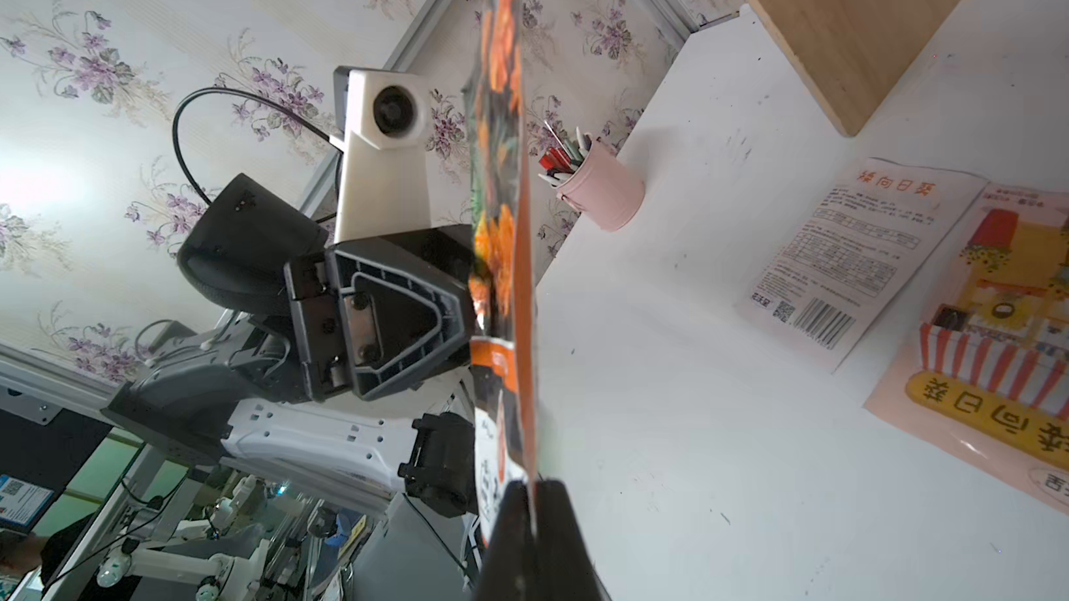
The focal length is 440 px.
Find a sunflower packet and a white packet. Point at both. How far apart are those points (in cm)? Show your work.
Sunflower packet: at (1035, 352), depth ≈ 25.5 cm
White packet: at (845, 258), depth ≈ 37.4 cm
Gap in the image plane ≈ 5.6 cm
Depth gap = 37.4 - 25.5 = 11.9 cm
Straight-line distance = √(gap in the image plane² + depth gap²) = √(5.6² + 11.9²) = 13.2 cm
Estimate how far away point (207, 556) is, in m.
1.080
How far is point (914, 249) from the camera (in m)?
0.334
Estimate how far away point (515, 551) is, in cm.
7.3
